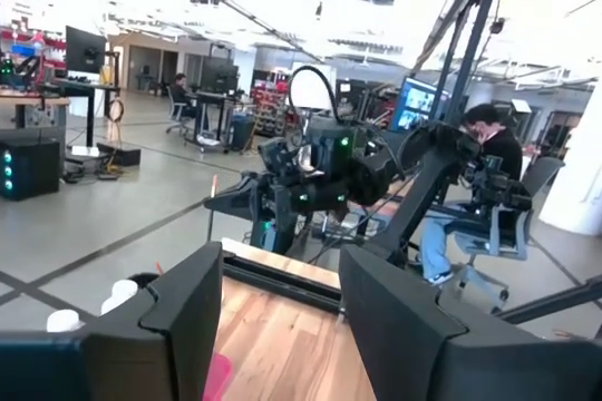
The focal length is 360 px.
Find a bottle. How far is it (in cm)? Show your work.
Position in the image: (64, 319)
Edge pixels: (47, 321), (79, 321)
Size in pixels = 79 - 47 = 32 px
Actual size ≈ 3.1 cm
Distance = focal length · actual size / size in pixels = 360 · 3.1 / 32 = 34.9 cm
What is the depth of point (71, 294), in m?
2.05
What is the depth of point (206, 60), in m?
5.45
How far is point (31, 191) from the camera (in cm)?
328.6
